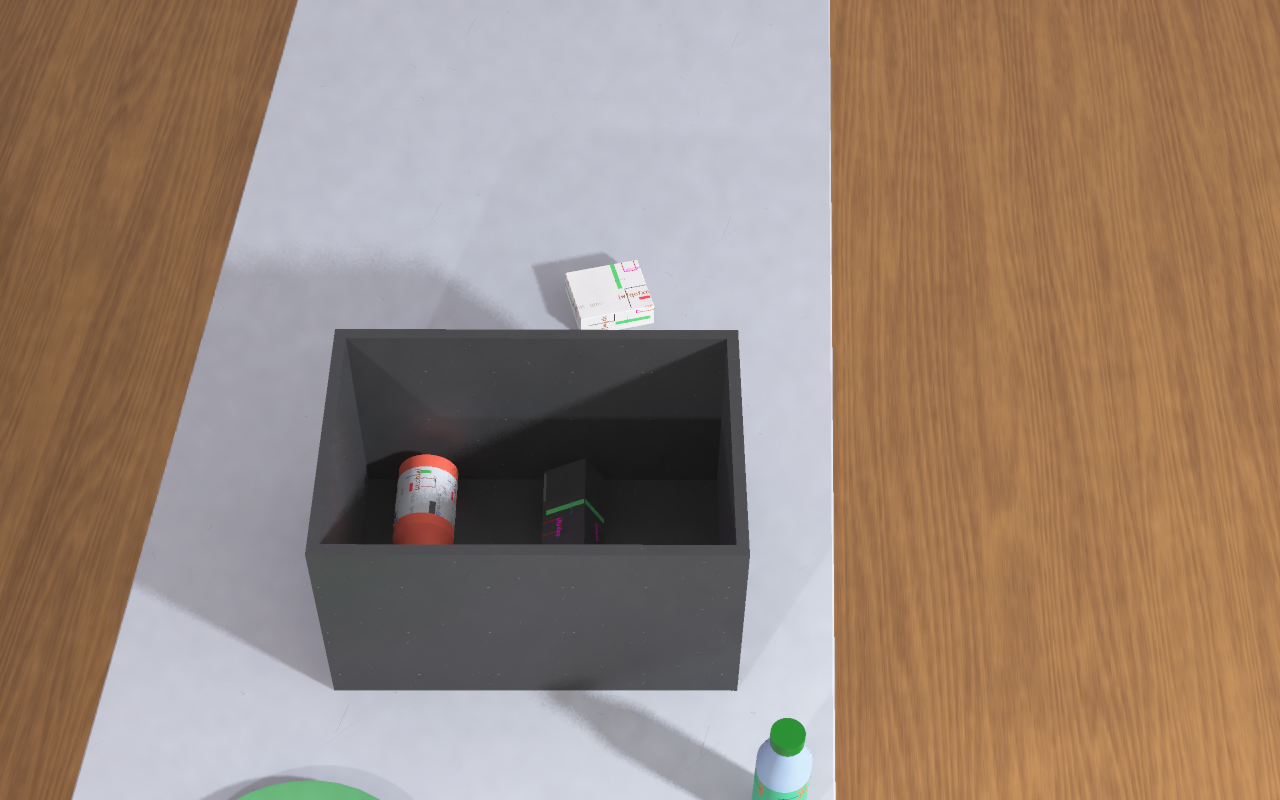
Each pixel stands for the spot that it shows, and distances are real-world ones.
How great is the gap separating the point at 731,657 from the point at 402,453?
40.8cm

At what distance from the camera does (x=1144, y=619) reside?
9.150 feet

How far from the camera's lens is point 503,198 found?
2205 millimetres

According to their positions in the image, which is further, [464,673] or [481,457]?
[481,457]

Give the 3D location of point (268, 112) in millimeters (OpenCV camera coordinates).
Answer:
(-453, -351, 2298)

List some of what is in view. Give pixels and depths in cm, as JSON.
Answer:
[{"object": "bottle", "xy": [783, 763], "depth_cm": 159.2}]

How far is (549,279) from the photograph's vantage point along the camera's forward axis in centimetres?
212.2

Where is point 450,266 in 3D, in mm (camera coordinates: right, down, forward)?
(-215, -151, 2133)

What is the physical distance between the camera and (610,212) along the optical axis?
219.2 cm

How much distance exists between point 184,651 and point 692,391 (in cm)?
54.7

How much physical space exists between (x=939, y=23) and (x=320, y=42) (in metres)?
1.654

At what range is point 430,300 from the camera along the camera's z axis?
2.099 m

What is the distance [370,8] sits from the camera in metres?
2.429

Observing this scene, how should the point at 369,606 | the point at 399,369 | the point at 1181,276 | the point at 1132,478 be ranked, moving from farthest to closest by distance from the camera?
the point at 1181,276, the point at 1132,478, the point at 399,369, the point at 369,606

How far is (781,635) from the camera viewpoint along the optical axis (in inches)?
71.63

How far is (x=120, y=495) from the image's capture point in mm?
2917

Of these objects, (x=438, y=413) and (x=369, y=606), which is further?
(x=438, y=413)

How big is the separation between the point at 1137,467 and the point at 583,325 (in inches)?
49.81
